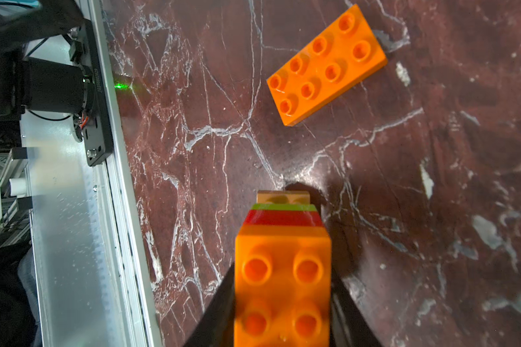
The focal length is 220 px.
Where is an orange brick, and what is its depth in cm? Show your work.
Position in the image: (343, 55)
Opposite edges: (307, 45), (340, 94)
Apparent size = √((340 − 307)² + (94 − 45)²) = 59 px
Physical size ≈ 3.1 cm
Depth = focal length × physical size / apparent size = 220 × 3.1 / 59 = 11.6 cm
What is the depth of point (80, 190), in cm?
33.4
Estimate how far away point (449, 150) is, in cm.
9.8
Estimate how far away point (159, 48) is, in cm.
21.9
